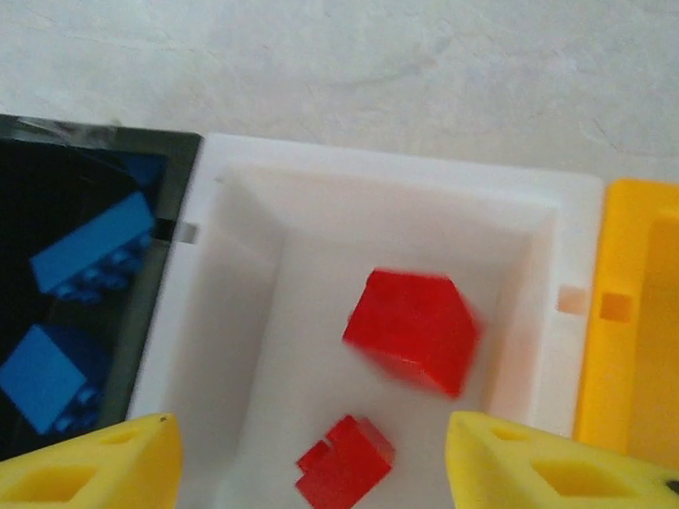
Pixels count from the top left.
Query: How far is it, along the gripper's heading, from the fingertips to the glossy white bin at (402, 173), in cm?
Result: It's 7.0 cm.
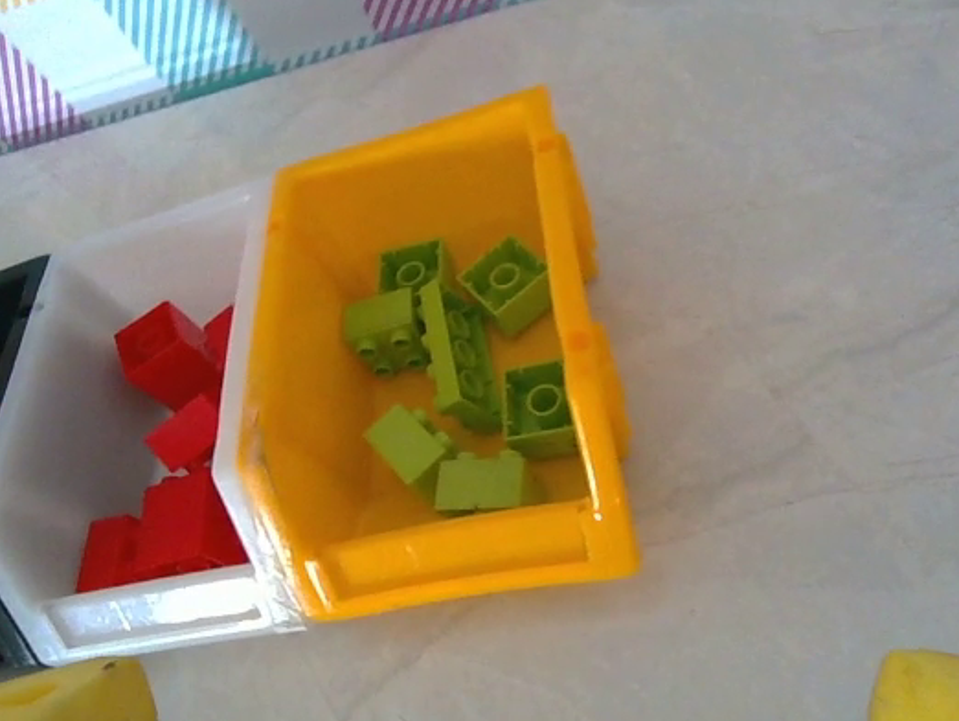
Query: How far is it, along the gripper's heading, from the fingertips to the white bin at (160, 611), in cm?
Result: It's 14.1 cm.
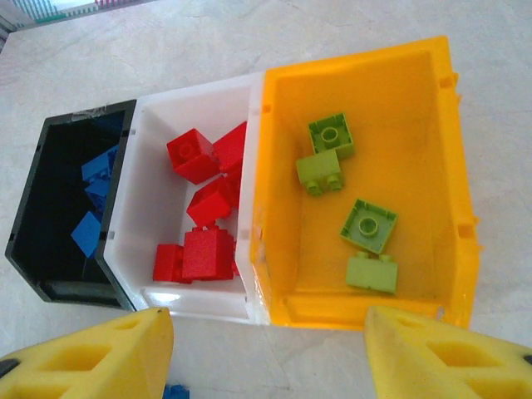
Query: How far is it, along the gripper's heading, from the fingertips to the black bin at (50, 191), in cm?
Result: It's 22.4 cm.
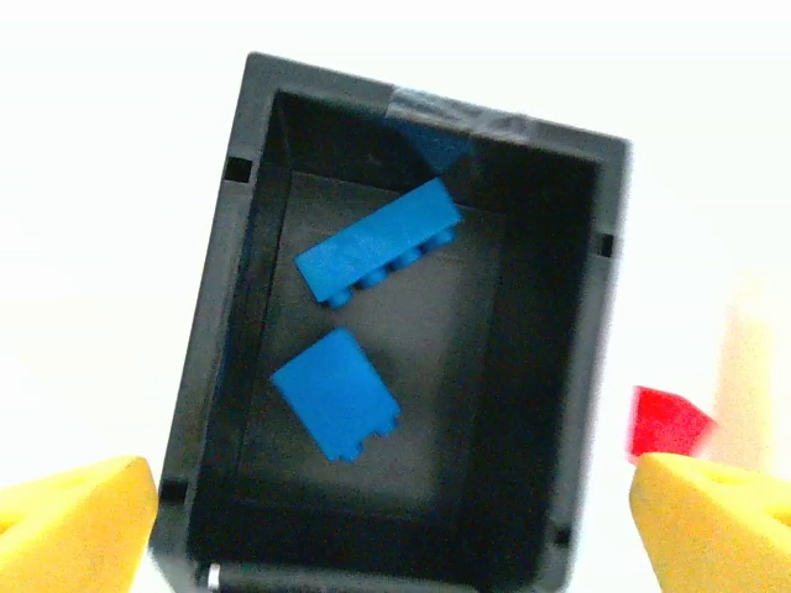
Query: How far is it, along the gripper's heading, from the fingertips to the black container at (213, 334), in cm?
Result: It's 4.6 cm.
